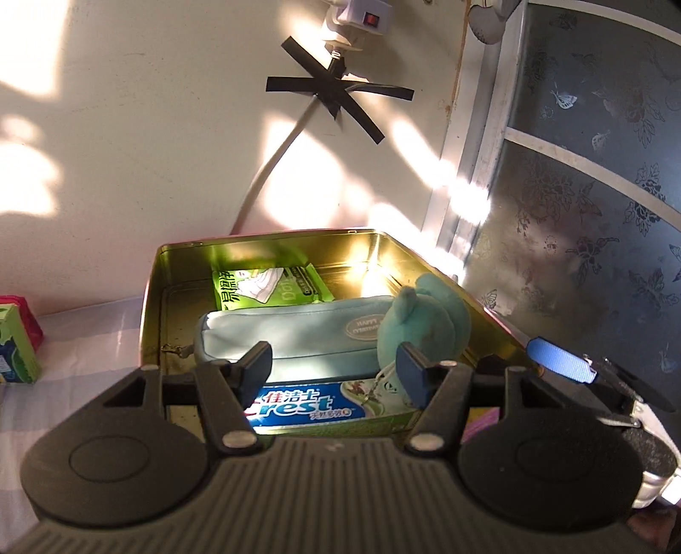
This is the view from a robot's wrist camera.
Which one is closer to the lens, the light blue pencil case seen at (x=298, y=336) or the toy seen at (x=425, y=315), in this image? -> the toy
depth from camera for the toothpaste box seen at (x=306, y=405) -> 219 mm
How far back from the lens is the green wipes pack seen at (x=272, y=285)? -> 366 mm
depth from camera for the spot at pixel (x=428, y=156) -> 516 mm
What's the z-distance of the spot at pixel (x=218, y=223) from the camera? -> 379 mm
